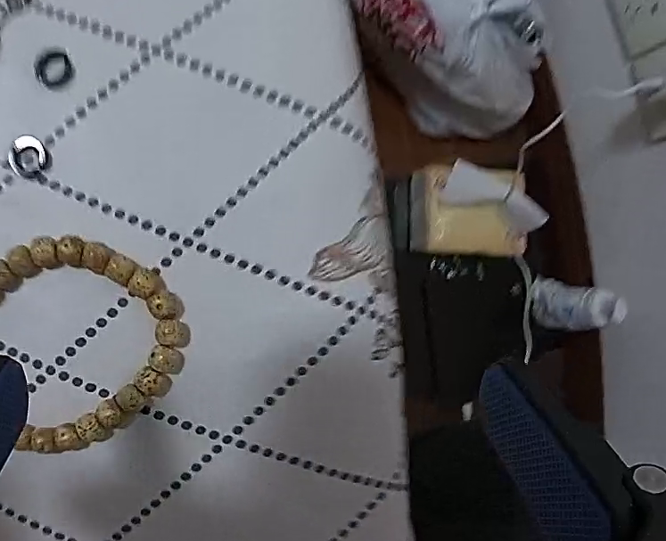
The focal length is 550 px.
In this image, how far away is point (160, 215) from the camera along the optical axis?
6.81 inches

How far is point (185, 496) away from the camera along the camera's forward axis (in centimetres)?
17.4

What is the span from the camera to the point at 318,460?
7.35 inches

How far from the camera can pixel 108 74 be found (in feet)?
0.552

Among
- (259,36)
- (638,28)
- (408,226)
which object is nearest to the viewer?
(259,36)

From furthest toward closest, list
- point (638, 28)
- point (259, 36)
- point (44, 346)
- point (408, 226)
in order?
point (408, 226) > point (638, 28) > point (259, 36) > point (44, 346)

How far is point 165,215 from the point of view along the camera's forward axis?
173mm

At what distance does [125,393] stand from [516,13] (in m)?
0.551

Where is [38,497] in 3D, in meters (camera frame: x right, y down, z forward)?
(-0.097, 0.082, 0.159)

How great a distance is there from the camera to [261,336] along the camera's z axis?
0.182 metres

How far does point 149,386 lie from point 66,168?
0.255 feet

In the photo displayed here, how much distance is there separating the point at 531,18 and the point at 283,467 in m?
0.540

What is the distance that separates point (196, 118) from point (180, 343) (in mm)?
76

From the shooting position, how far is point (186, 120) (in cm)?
17.6

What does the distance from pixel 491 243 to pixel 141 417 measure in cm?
51.6

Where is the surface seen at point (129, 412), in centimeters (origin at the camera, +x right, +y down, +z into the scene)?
(-6.4, 4.8, 16.7)

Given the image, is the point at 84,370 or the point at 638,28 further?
the point at 638,28

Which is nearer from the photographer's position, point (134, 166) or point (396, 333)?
point (134, 166)

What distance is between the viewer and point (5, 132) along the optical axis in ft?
0.518

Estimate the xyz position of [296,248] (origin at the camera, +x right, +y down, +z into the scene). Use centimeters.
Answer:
(-1.2, -0.7, 18.5)

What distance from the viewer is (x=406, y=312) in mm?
639

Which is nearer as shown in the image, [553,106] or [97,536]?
[97,536]

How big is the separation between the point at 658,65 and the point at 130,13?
0.535m
